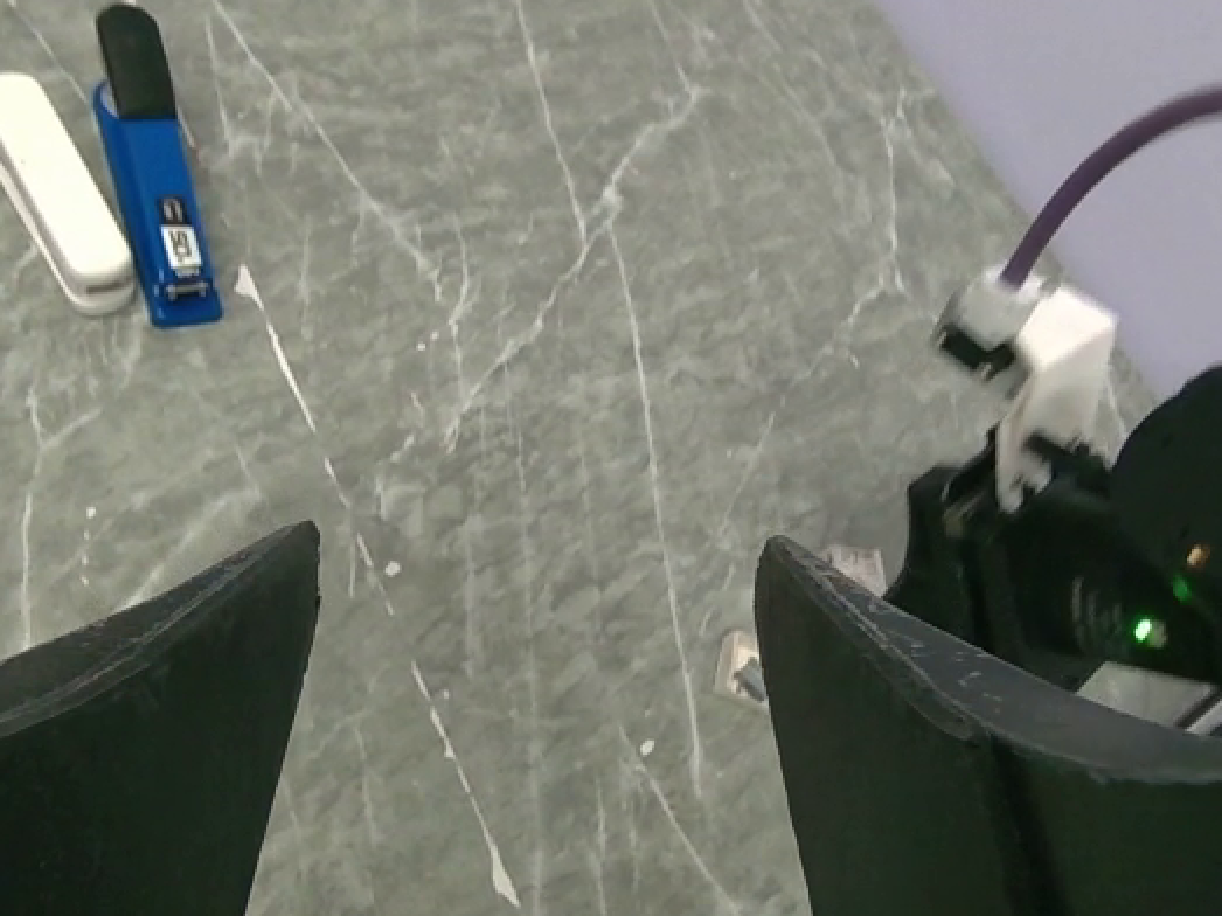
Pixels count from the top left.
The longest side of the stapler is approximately 154 mm.
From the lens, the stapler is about 412 mm away.
